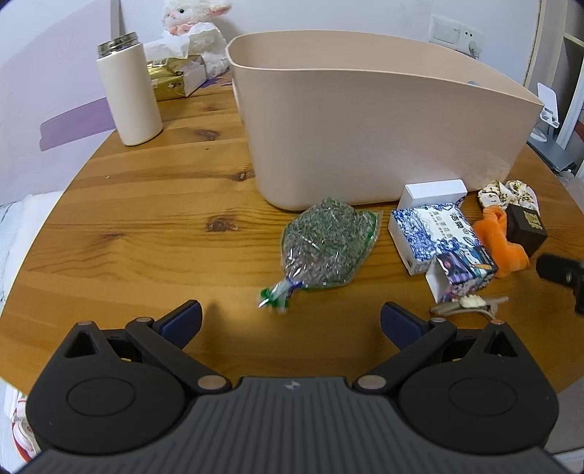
For this image, determine the depth of the dark brown box at pixel (526, 227). Answer in a sentence.
=> Its depth is about 16.5 cm.
Tell me by how much the plush lamb at pixel (193, 22) is farther from the camera than the wooden table at pixel (145, 226). Tell me briefly.
=> Around 18.3 cm, I think.
Checking: how far is the orange cloth at pixel (502, 242) from my camera right now? Tell me briefly.
=> Somewhere near 16.2 cm.
dist the floral cloth at pixel (509, 193) to the blue-patterned box at pixel (434, 231)? Tell me briefly.
=> Approximately 12.8 cm.
Less than 7.3 cm from the camera: is that where the surface at (272, 327) is? Write 1 for yes and 0 for no.
=> 0
So how far away from us is the gold tissue box at pixel (169, 78) in this picture? Answer in a sentence.
=> It's about 38.7 cm away.
Camera-to-small dark printed box at pixel (461, 275) range? Answer in a sentence.
=> It's 14.9 cm away.
Say the depth of the blue-patterned box at pixel (434, 231). Answer in a sentence.
=> That's 17.5 cm.
